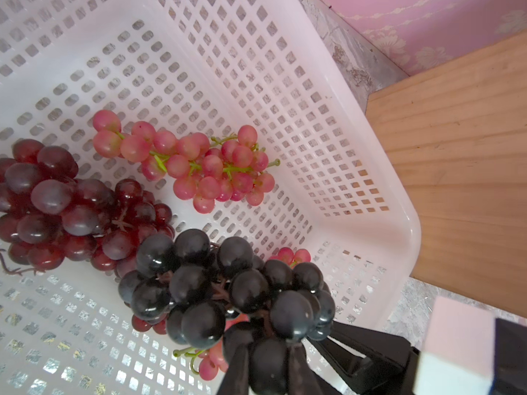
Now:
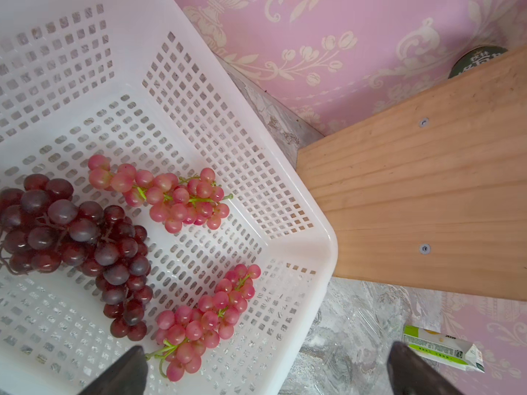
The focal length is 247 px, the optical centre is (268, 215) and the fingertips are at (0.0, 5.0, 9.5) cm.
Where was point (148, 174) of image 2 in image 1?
[168, 136]
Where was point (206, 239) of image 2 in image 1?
[246, 216]
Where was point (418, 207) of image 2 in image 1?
out of view
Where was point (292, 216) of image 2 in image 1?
[359, 194]
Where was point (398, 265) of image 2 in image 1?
out of view
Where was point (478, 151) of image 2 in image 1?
out of view
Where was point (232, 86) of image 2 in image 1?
[288, 0]
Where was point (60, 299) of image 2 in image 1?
[78, 288]
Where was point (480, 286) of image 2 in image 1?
out of view
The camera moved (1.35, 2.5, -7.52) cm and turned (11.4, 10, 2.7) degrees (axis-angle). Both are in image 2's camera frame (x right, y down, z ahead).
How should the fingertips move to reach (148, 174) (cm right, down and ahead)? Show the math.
Match in image 1: (168, 136)
Lens distortion: small
Without the rotation = (168, 136) rotated by (-11.4, -10, -2.7) degrees = (116, 189)
Shift in x = 116 − 148 = -32 px
Pixels from centre = 116 − 268 = -152 px
Depth = (focal length × move right − pixels from centre × move ahead) / shift = (247 × 1.35 − (-152) × (-7.52)) / (-32) = (333.45 − 1143.04) / (-32) = -809.59 / (-32) = 25.3 cm
Right of the camera ≈ -12.3 cm
Down from the camera ≈ -4.0 cm
Offset = (right, down, depth) − fingertips = (-12.3, -4.0, 25.3) − (0.0, 5.0, 9.5) = (-12.3, -9.0, 15.8) cm
Would the fingertips close on that exact spot? no
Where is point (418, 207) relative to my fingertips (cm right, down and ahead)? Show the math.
Match in image 1: out of view, so can't triangulate
Depth ≈ 25.5 cm
Right of the camera = (x − centre x) × depth / focal length = (418 − 268) × 25.5 / 247 = 15.5 cm
Down from the camera = (y − centre y) × depth / focal length = (207 − 215) × 25.5 / 247 = -0.8 cm
Offset = (right, down, depth) − fingertips = (15.5, -0.8, 25.5) − (0.0, 5.0, 9.5) = (15.5, -5.8, 16.0) cm
Would the fingertips close on that exact spot? no
